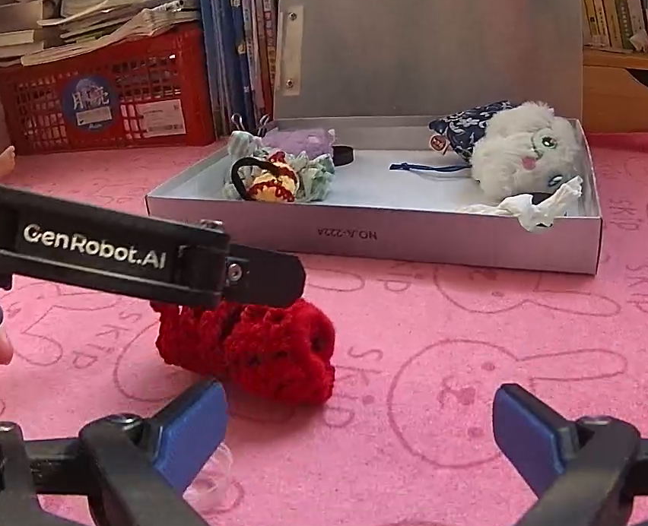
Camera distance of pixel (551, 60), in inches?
18.2
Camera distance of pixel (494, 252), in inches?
12.0
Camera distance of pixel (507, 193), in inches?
14.7
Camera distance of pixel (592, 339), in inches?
9.5
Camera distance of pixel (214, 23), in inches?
23.1
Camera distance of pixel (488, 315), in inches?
10.7
